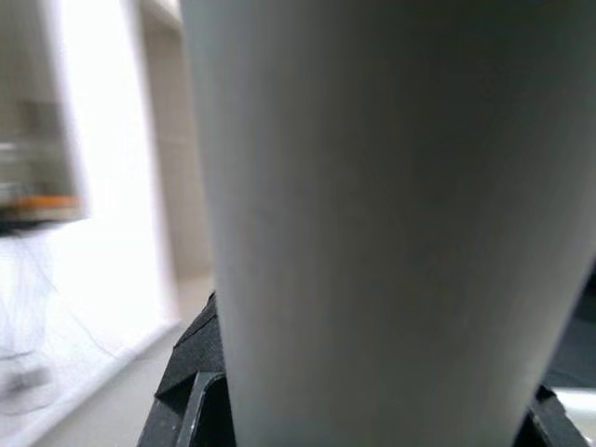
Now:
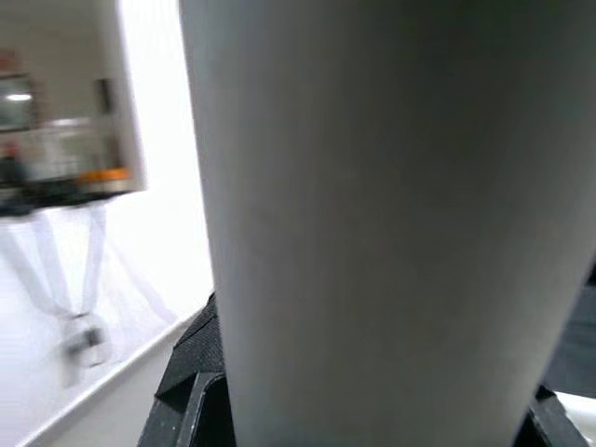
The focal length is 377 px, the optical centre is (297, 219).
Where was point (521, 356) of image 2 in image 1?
on the gripper
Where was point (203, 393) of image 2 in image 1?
on the gripper
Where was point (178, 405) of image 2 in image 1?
on the gripper
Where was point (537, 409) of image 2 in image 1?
on the gripper
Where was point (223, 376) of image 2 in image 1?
on the gripper
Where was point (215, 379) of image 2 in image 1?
on the gripper
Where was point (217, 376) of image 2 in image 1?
on the gripper
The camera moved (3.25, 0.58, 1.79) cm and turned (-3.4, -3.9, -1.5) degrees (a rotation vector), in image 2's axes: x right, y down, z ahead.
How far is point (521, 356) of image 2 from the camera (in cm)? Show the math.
In image 1: it moves with the camera, so can't triangulate
Estimated depth: about 5.3 cm
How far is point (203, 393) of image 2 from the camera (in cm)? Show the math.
In image 1: it moves with the camera, so can't triangulate
Estimated depth: about 6.3 cm
